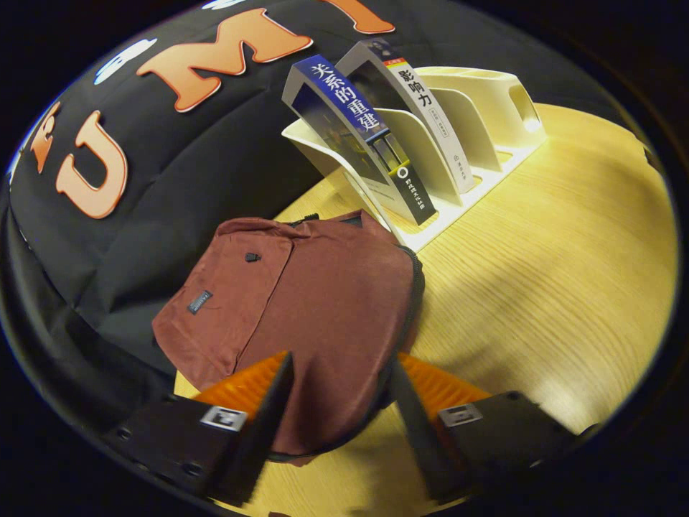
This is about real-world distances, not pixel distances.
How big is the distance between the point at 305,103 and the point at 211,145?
32.7cm

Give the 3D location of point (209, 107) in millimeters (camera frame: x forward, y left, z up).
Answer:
(331, 288, 382)

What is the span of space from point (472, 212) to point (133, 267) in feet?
2.54

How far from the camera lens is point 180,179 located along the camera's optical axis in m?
0.41

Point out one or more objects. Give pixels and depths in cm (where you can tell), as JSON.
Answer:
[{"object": "maroon schoolbag", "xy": [298, 301], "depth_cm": 22.8}, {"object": "wooden table", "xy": [556, 259]}, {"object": "cream bookshelf", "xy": [474, 133], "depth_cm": 20.1}]

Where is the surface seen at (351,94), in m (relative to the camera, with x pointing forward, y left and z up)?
(0.157, -0.009, 0.168)

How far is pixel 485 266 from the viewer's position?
0.570 feet

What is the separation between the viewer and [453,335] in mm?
152

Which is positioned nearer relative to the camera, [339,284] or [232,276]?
[339,284]

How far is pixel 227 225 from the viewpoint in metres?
0.36

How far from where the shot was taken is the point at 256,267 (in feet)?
1.01

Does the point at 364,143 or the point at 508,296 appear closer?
the point at 508,296

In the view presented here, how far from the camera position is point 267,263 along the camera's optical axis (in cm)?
30.1

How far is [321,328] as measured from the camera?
18.6 centimetres

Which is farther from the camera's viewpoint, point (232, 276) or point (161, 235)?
point (161, 235)

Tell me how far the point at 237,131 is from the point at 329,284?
46.0 cm

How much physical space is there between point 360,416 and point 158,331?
33.7cm

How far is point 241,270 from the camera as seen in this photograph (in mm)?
315
